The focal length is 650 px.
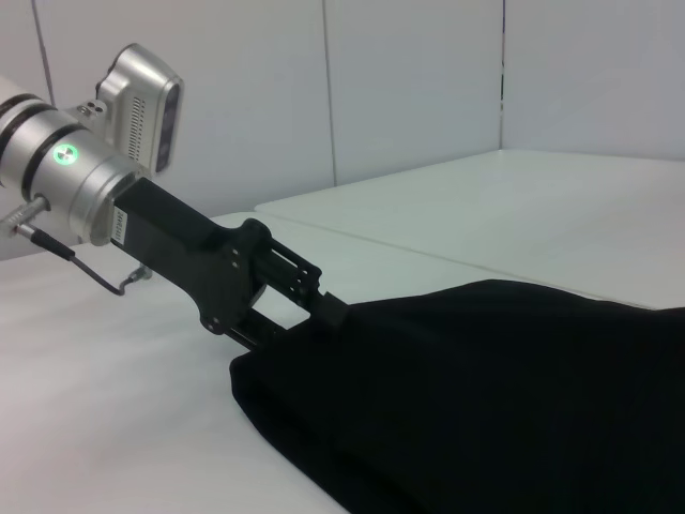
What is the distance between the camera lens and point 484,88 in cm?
119.5

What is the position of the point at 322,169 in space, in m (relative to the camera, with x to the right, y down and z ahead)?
(-0.042, -0.140, 1.023)

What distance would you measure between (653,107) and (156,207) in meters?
0.898

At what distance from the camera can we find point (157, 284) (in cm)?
60.6

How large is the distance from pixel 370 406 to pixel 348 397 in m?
0.016

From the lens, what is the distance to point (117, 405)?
1.286ft

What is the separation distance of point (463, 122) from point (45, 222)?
2.382 feet

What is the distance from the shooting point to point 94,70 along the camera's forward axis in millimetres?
792

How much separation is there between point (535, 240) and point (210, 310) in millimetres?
386

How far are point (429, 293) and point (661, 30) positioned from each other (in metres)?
0.727

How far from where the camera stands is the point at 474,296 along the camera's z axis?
493 millimetres

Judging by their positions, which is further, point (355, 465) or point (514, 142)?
point (514, 142)

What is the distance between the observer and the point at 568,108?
1.134 m

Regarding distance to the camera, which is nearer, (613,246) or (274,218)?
(613,246)

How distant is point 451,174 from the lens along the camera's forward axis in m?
1.069

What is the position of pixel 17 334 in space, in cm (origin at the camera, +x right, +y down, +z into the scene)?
(-25.8, 6.0, 51.0)

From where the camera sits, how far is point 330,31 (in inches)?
38.31

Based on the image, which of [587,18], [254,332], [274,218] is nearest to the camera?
[254,332]

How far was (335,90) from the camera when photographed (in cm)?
100.3

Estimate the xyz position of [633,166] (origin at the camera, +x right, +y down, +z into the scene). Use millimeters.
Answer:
(441, -142, 1016)

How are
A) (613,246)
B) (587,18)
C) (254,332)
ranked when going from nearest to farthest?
1. (254,332)
2. (613,246)
3. (587,18)

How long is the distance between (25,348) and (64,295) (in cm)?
11.9
